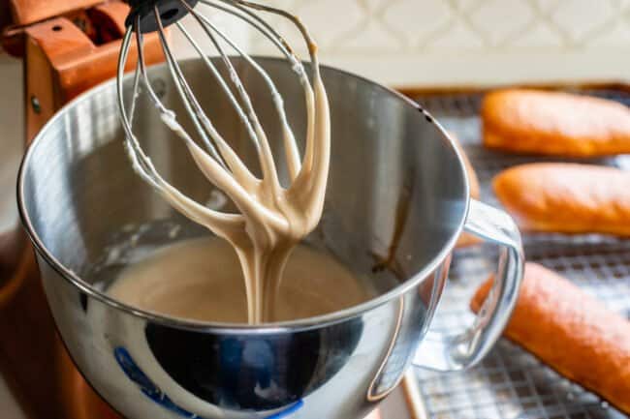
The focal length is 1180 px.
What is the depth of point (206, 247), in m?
0.77
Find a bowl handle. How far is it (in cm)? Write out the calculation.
Pixel: (495, 302)
Edge pixels: (453, 370), (511, 219)
Apparent span = √((511 − 453)² + (370 − 219)²) = 162 px
Actual span ≈ 9.4 cm
Depth = focal length × actual span / apparent span = 1180 × 9.4 / 162 = 68.5 cm
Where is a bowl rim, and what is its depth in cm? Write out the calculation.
Pixel: (237, 326)
Edge pixels: (24, 225), (455, 241)
Apparent span = √((455 − 24)² + (241 − 225)²) = 431 px
Actual span ≈ 19.5 cm
Depth = focal length × actual span / apparent span = 1180 × 19.5 / 431 = 53.4 cm
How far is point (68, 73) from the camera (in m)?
0.69
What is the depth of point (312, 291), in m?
0.74
